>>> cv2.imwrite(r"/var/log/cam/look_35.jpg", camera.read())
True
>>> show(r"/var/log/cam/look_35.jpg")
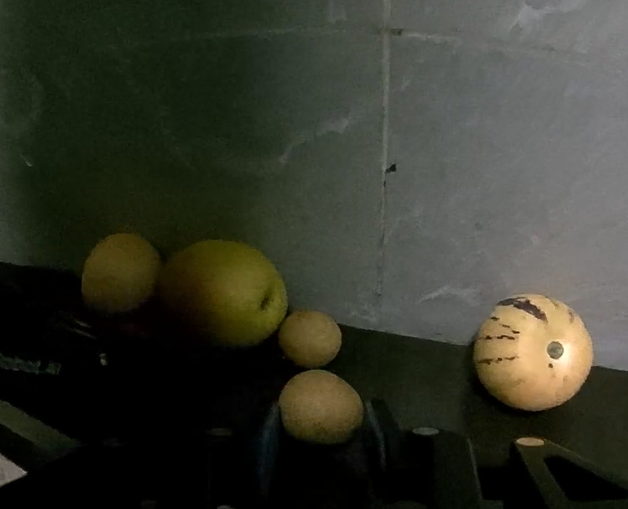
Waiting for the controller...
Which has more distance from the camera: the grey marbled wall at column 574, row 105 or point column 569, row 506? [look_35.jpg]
I'd go with the grey marbled wall at column 574, row 105.
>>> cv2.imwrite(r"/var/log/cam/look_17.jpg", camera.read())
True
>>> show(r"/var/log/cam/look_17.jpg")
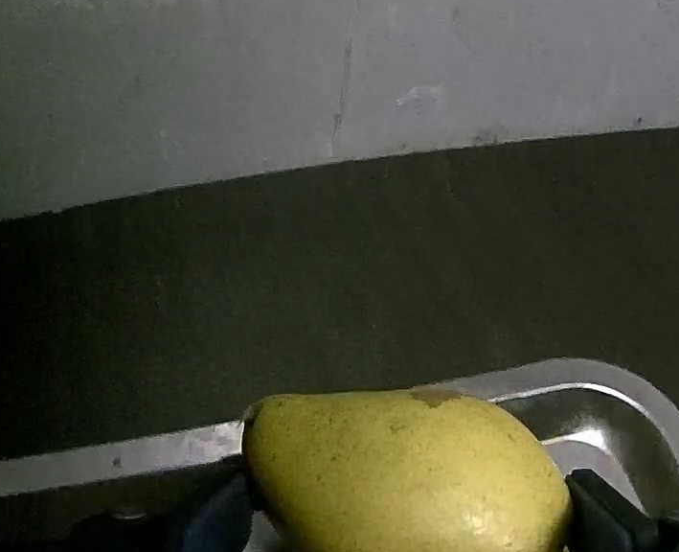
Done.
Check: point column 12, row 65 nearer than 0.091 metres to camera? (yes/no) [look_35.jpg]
no
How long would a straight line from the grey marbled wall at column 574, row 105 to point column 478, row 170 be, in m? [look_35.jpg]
They're about 0.047 metres apart.
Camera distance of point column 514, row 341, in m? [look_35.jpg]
0.172 metres or so.
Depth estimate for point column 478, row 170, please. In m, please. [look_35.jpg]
0.175 metres, roughly.
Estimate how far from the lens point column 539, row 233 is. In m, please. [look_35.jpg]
About 0.181 metres.
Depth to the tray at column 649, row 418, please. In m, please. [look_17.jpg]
0.211 metres from the camera.
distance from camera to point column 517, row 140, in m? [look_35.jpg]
Roughly 0.162 metres.
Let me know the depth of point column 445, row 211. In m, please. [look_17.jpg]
Somewhere near 0.281 metres.
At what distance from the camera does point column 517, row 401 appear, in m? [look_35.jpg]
Somewhere near 0.174 metres.
